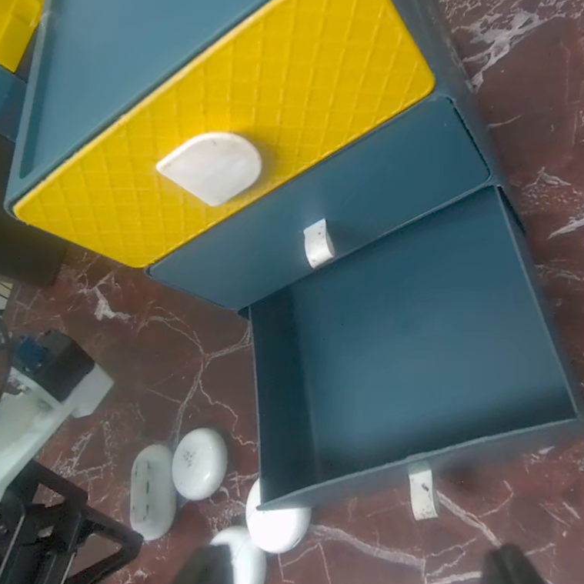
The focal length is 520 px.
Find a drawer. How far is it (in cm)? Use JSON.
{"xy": [413, 167], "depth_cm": 25.6}
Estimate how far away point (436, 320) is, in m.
0.349
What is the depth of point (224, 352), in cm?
45.1
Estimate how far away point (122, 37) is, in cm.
23.2
